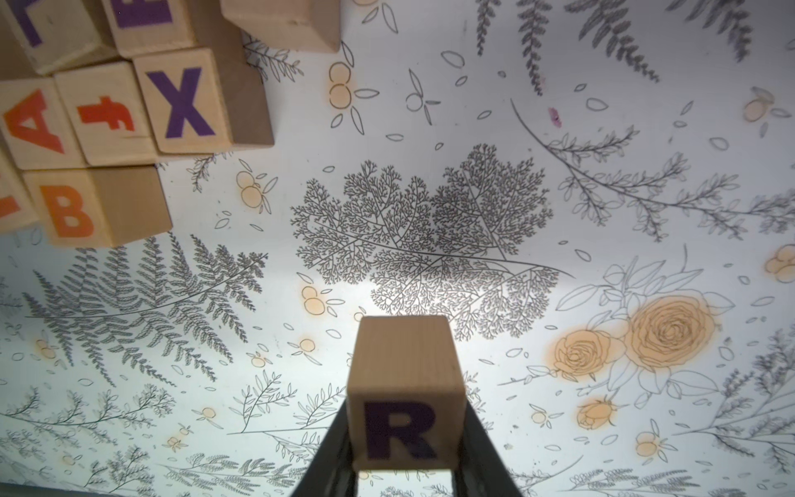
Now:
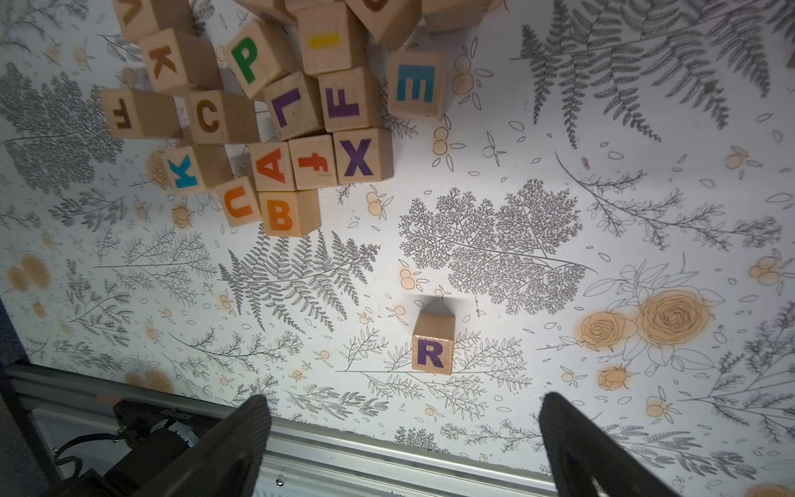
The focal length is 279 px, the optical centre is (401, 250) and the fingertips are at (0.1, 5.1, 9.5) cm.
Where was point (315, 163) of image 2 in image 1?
[110, 115]
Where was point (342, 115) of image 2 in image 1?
[141, 24]
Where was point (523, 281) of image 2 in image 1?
[476, 294]
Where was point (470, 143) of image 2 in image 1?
[385, 89]
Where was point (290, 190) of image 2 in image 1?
[77, 167]
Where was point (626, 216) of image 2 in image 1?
[611, 195]
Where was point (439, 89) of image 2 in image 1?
out of view
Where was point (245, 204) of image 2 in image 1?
[5, 194]
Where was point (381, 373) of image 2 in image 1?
[292, 432]
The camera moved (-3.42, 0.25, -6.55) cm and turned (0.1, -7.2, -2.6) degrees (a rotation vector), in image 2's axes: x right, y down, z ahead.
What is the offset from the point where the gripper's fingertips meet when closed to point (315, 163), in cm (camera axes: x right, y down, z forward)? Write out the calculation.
Same point in image 1: (110, 115)
Lens distortion: small
With the camera's turn undone = (110, 115) rotated by (-0.1, 7.2, 2.6) degrees = (181, 119)
Shift in x = 181 - 315 = -134 px
Pixels from centre = 181 - 401 = -220 px
Depth = (focal length · move right - pixels from centre · move ahead) / shift = (279 · (-3.42) - (-220) · (-6.55)) / (-134) = (-954.18 - 1441) / (-134) = -2395.18 / (-134) = 17.9 cm
Right of the camera ≈ -5.5 cm
Down from the camera ≈ -5.2 cm
From the fingertips = (right, down, depth) - fingertips = (-5.5, -5.2, 17.9) - (0.1, 5.1, 9.5) = (-5.6, -10.3, 8.4) cm
Between the fingers? no
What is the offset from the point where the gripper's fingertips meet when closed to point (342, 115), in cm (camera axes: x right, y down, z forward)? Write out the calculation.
Same point in image 1: (141, 24)
Lens distortion: small
With the camera's turn undone = (141, 24) rotated by (-0.1, 7.2, 2.6) degrees = (209, 37)
Shift in x = 209 - 342 = -133 px
Pixels from centre = 209 - 401 = -192 px
Depth = (focal length · move right - pixels from centre · move ahead) / shift = (279 · (-3.42) - (-192) · (-6.55)) / (-133) = (-954.18 - 1257.6) / (-133) = -2211.78 / (-133) = 16.6 cm
Right of the camera ≈ -3.5 cm
Down from the camera ≈ -7.5 cm
From the fingertips = (right, down, depth) - fingertips = (-3.5, -7.5, 16.6) - (0.1, 5.1, 9.5) = (-3.6, -12.6, 7.1) cm
Between the fingers? no
